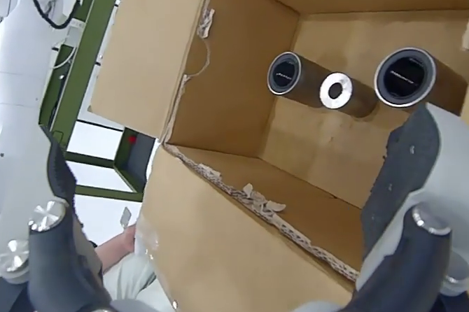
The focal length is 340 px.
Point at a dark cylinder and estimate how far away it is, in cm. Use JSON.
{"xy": [302, 75], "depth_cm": 36.2}
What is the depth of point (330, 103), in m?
0.35
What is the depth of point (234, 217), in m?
0.27
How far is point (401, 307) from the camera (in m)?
0.06
